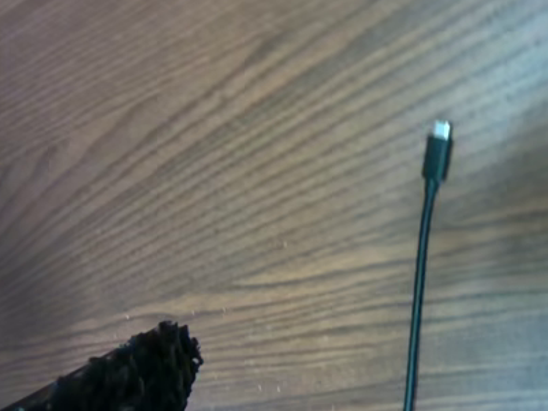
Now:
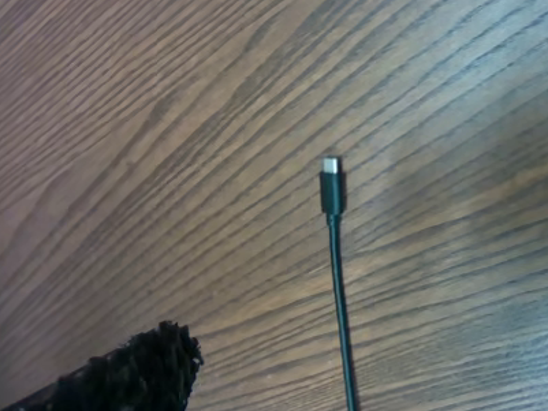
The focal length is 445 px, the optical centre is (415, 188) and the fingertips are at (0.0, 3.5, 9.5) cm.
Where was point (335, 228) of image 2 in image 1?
[432, 195]
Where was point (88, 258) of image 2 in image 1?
[159, 186]
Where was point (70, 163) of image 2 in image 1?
[159, 87]
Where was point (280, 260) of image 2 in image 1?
[363, 219]
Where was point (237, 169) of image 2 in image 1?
[335, 121]
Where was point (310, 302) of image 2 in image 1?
[386, 268]
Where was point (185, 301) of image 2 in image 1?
[252, 246]
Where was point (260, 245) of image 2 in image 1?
[344, 201]
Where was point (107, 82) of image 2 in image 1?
[218, 10]
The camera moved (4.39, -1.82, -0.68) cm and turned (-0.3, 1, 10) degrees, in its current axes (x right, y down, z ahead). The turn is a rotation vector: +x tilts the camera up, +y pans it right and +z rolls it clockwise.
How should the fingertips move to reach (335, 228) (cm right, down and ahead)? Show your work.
Match in image 1: (432, 195)
Lens distortion: small
With the camera's turn undone = (432, 195) rotated by (0.3, -1, -10) degrees = (425, 190)
Disparity in x = 425 - 335 = 90 px
Pixels from centre = 425 - 415 = 10 px
Depth = (focal length * move right - pixels from centre * move ahead) / disparity = (445 * 4.39 - 10 * (-0.68)) / 90 = (1953.55 - (-6.8)) / 90 = 1960.35 / 90 = 21.8 cm
Right of the camera = (x - centre x) * depth / focal length = (335 - 415) * 21.8 / 445 = -3.9 cm
Down from the camera = (y - centre y) * depth / focal length = (228 - 188) * 21.8 / 445 = 2.0 cm
From the fingertips = (right, down, depth) - fingertips = (-3.9, 2.0, 21.8) - (0.0, 3.5, 9.5) = (-3.9, -1.5, 12.3) cm
Would closing now pinch that exact spot? no
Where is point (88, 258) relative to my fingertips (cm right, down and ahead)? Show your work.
Match in image 1: (159, 186)
Lens distortion: small
With the camera's turn undone = (159, 186) rotated by (0.3, -1, -10) degrees = (152, 229)
Disparity in x = 152 - 88 = 64 px
Pixels from centre = 152 - 415 = -263 px
Depth = (focal length * move right - pixels from centre * move ahead) / disparity = (445 * 4.39 - (-263) * (-0.68)) / 64 = (1953.55 - 178.84) / 64 = 1774.71 / 64 = 27.7 cm
Right of the camera ≈ -20.6 cm
Down from the camera ≈ 4.5 cm
From the fingertips = (right, down, depth) - fingertips = (-20.6, 4.5, 27.7) - (0.0, 3.5, 9.5) = (-20.6, 1.0, 18.2) cm
Would closing now pinch that exact spot? no
